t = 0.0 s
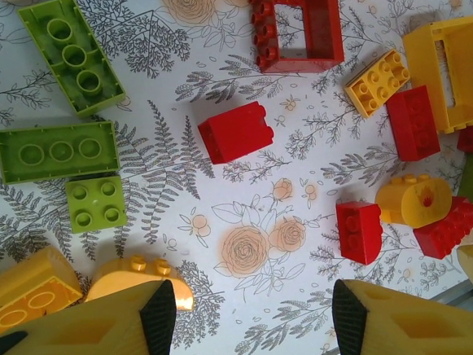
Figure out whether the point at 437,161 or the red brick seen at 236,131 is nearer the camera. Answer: The red brick seen at 236,131, by the look of it.
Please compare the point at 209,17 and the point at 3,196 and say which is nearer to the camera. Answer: Looks like the point at 3,196.
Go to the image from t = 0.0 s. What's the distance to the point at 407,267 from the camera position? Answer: I'd say 30.6 cm.
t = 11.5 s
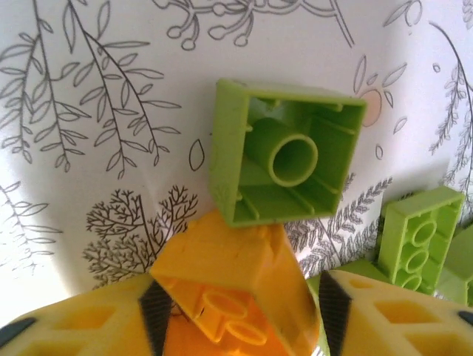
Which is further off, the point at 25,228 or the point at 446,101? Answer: Looks like the point at 446,101.
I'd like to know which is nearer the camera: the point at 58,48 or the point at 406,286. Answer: The point at 58,48, by the look of it.
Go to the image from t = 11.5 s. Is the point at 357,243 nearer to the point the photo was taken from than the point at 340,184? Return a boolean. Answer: false
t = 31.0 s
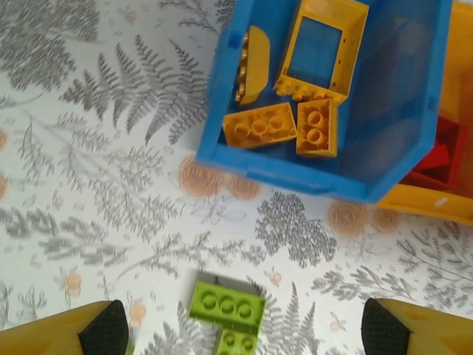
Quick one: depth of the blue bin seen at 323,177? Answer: Roughly 27.2 cm.
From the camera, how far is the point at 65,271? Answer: I'd estimate 27.9 cm.
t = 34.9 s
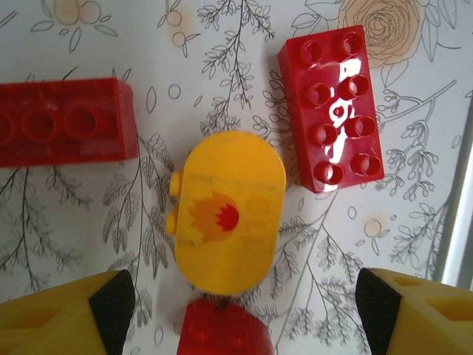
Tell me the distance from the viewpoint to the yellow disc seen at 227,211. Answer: Roughly 10.7 cm.
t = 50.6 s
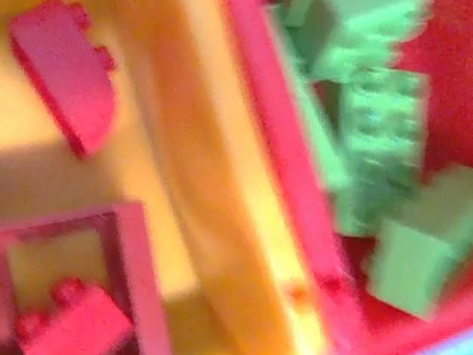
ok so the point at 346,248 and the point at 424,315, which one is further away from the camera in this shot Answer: Farther: the point at 346,248
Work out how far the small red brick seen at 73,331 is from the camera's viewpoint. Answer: Looks like 17.6 cm.
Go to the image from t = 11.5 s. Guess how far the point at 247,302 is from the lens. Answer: 7.3 cm or so.
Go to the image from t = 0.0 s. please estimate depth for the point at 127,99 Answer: I'd estimate 22.0 cm.
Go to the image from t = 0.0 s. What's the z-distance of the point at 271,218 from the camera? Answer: Depth: 25.6 cm.
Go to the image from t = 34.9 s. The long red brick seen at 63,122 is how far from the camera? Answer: Roughly 11.0 cm.
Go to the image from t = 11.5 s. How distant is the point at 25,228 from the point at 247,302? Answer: Estimated: 6.1 cm.
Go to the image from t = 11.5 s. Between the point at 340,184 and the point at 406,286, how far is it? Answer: Looks like 9.8 cm.
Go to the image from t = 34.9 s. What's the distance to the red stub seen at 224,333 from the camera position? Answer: Depth: 12.4 cm.
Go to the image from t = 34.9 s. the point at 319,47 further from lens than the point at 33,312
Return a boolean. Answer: true
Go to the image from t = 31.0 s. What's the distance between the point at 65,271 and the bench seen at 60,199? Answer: About 6.0 cm apart.
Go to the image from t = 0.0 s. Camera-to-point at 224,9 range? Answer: About 24.3 cm.
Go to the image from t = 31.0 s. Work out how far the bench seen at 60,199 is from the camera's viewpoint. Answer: The camera is 28.6 cm from the bench seen at 60,199.
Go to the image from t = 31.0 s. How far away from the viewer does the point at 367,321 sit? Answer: It's roughly 8.9 cm from the lens.
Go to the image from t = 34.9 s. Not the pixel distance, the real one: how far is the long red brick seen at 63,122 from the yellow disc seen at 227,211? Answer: Close to 7.2 cm.
